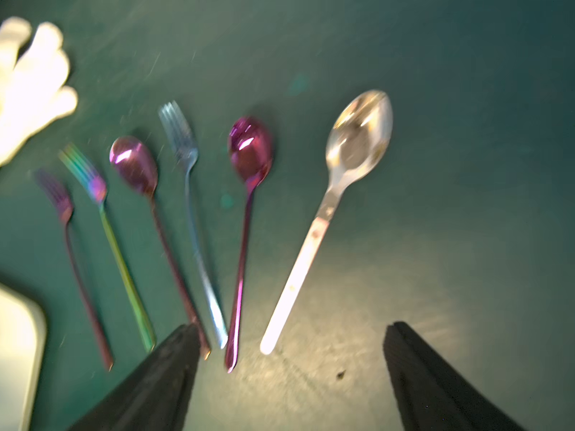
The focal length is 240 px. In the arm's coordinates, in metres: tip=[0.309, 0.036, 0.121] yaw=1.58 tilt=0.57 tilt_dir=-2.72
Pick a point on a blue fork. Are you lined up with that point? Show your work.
Blue fork: pixel (181, 137)
Spot straight below the gripper: (325, 284)
Offset right in the image ≈ -0.141 m
Offset up in the image ≈ 0.125 m
Image right, in the arm's axes = (cos(yaw), sin(yaw)) = (cos(1.58), sin(1.58)) = (-0.009, 1.000)
Image up, in the arm's axes = (-sin(yaw), cos(yaw)) = (-1.000, -0.009)
Move = offset right * image right + offset up * image up = -0.141 * (-0.009, 1.000) + 0.125 * (-1.000, -0.009) = (-0.124, -0.142) m
Goal = tip + move = (0.309, 0.036) + (-0.124, -0.142) = (0.185, -0.106) m
Distance to move = sqrt((-0.124)^2 + (-0.142)^2) = 0.189 m
Lined up (within 0.02 m)? 0.189 >= 0.02, so no
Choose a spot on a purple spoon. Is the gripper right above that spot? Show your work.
Purple spoon: pixel (134, 164)
Spot straight below the gripper: (325, 284)
Offset right in the image ≈ -0.185 m
Offset up in the image ≈ 0.100 m
Image right, in the arm's axes = (cos(yaw), sin(yaw)) = (cos(1.58), sin(1.58)) = (-0.009, 1.000)
Image up, in the arm's axes = (-sin(yaw), cos(yaw)) = (-1.000, -0.009)
Move = offset right * image right + offset up * image up = -0.185 * (-0.009, 1.000) + 0.100 * (-1.000, -0.009) = (-0.098, -0.186) m
Goal = tip + move = (0.309, 0.036) + (-0.098, -0.186) = (0.211, -0.150) m
Distance to move = sqrt((-0.098)^2 + (-0.186)^2) = 0.210 m
Lined up (within 0.02 m)? 0.210 >= 0.02, so no
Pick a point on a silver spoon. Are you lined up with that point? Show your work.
Silver spoon: pixel (356, 142)
Spot straight below the gripper: (325, 284)
Offset right in the image ≈ 0.025 m
Offset up in the image ≈ 0.105 m
Image right, in the arm's axes = (cos(yaw), sin(yaw)) = (cos(1.58), sin(1.58)) = (-0.009, 1.000)
Image up, in the arm's axes = (-sin(yaw), cos(yaw)) = (-1.000, -0.009)
Move = offset right * image right + offset up * image up = 0.025 * (-0.009, 1.000) + 0.105 * (-1.000, -0.009) = (-0.105, 0.024) m
Goal = tip + move = (0.309, 0.036) + (-0.105, 0.024) = (0.204, 0.060) m
Distance to move = sqrt((-0.105)^2 + 0.024^2) = 0.108 m
Lined up (within 0.02 m)? 0.108 >= 0.02, so no
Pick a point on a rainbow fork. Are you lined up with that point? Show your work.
Rainbow fork: pixel (86, 175)
Spot straight below the gripper: (325, 284)
Offset right in the image ≈ -0.263 m
Offset up in the image ≈ 0.095 m
Image right, in the arm's axes = (cos(yaw), sin(yaw)) = (cos(1.58), sin(1.58)) = (-0.009, 1.000)
Image up, in the arm's axes = (-sin(yaw), cos(yaw)) = (-1.000, -0.009)
Move = offset right * image right + offset up * image up = -0.263 * (-0.009, 1.000) + 0.095 * (-1.000, -0.009) = (-0.093, -0.264) m
Goal = tip + move = (0.309, 0.036) + (-0.093, -0.264) = (0.216, -0.228) m
Distance to move = sqrt((-0.093)^2 + (-0.264)^2) = 0.280 m
Lined up (within 0.02 m)? 0.280 >= 0.02, so no
